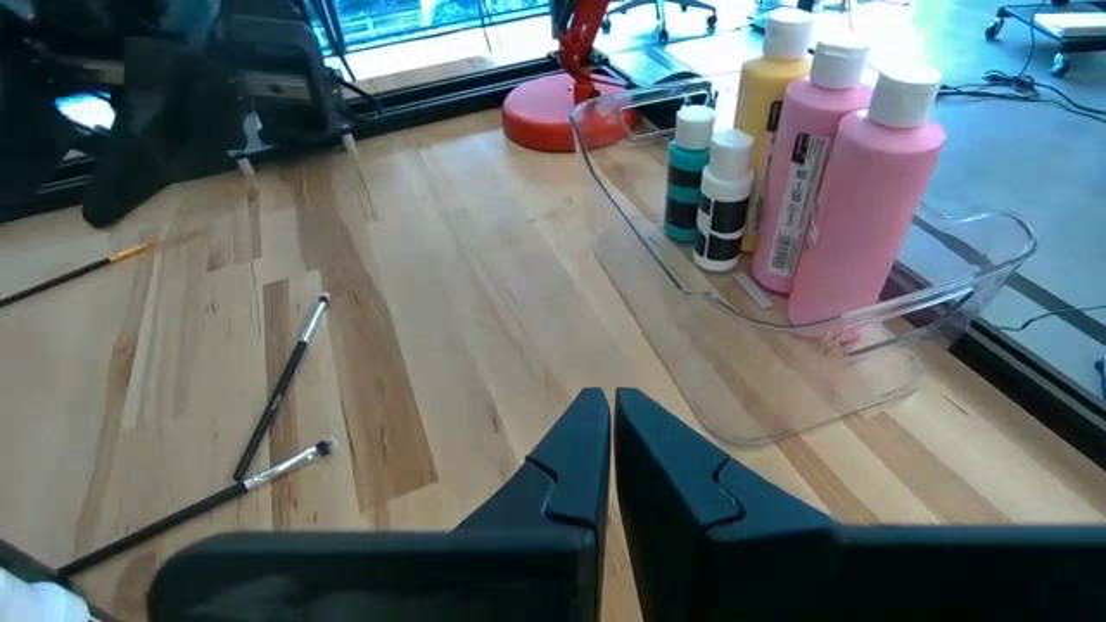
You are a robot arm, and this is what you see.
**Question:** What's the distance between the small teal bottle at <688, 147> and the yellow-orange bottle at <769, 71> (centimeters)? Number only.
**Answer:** 7.2

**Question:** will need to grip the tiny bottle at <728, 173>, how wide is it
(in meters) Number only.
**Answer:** 0.032

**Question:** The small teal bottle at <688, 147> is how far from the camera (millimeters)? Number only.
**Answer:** 396

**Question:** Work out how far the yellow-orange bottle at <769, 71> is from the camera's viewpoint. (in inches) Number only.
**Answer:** 13.6

